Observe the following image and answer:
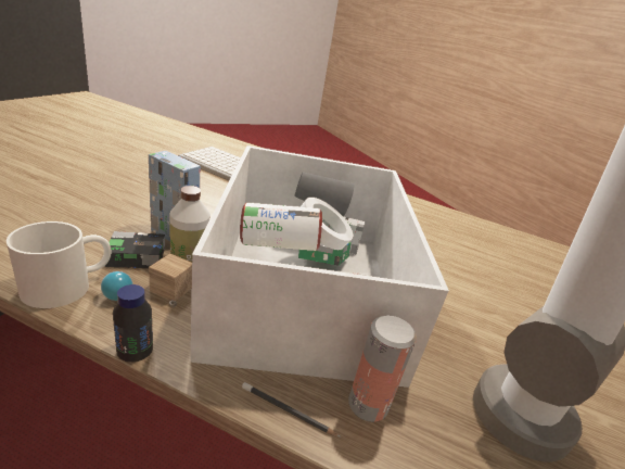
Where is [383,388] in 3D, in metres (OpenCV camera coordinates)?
(0.083, 0.179, 0.474)

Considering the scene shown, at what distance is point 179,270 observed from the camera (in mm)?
636

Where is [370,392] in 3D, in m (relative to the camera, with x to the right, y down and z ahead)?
(0.069, 0.187, 0.481)

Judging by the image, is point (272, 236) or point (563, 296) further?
point (272, 236)

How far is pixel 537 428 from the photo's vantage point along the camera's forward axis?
49.6cm

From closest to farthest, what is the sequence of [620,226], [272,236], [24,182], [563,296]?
[620,226] → [563,296] → [272,236] → [24,182]

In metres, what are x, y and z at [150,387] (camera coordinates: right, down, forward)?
(-0.206, 0.194, 0.528)

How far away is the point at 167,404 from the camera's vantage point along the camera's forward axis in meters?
1.330

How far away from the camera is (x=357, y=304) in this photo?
0.496m

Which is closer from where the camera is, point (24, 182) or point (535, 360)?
point (535, 360)

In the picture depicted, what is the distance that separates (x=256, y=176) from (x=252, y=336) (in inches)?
15.75

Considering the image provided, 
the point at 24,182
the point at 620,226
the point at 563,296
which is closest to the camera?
the point at 620,226

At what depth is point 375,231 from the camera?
2.934ft

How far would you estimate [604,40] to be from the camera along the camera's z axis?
219.6 centimetres

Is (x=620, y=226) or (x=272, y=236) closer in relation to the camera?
(x=620, y=226)

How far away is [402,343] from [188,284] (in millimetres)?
369

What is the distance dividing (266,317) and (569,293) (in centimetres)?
34.5

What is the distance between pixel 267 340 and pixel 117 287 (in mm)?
243

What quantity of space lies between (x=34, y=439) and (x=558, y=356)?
1.353m

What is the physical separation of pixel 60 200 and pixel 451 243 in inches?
33.64

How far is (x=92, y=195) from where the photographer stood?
889mm

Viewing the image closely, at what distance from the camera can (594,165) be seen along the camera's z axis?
2314 millimetres

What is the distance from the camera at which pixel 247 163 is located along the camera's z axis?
0.809 m
